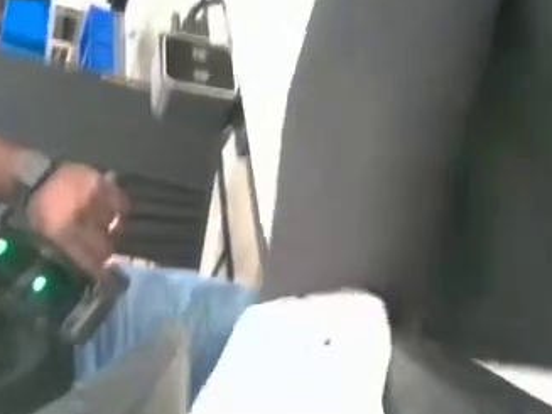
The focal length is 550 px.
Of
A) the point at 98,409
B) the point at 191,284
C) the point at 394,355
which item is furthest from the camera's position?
the point at 191,284

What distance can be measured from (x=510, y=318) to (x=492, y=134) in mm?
52

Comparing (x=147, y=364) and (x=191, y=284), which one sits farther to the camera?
(x=191, y=284)

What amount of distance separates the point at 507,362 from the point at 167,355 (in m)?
0.10

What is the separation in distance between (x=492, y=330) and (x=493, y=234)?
26mm

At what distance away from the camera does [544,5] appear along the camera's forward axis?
15.4 cm

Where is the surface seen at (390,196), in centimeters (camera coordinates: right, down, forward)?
(2.5, -0.2, 12.6)

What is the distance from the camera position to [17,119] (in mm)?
2016

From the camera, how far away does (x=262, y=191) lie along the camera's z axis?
28.2 cm

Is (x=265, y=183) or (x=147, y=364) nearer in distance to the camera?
(x=147, y=364)

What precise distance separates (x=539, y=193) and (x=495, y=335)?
3.8cm

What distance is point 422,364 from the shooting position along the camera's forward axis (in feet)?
0.29

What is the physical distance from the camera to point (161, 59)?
0.32 m

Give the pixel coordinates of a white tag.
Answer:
(291, 387)

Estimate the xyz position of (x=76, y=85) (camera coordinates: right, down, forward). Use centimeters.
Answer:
(-75.9, -46.1, 208.0)

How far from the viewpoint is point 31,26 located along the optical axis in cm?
289.3

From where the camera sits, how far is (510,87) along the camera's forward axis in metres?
0.16

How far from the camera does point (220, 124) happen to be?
333 mm
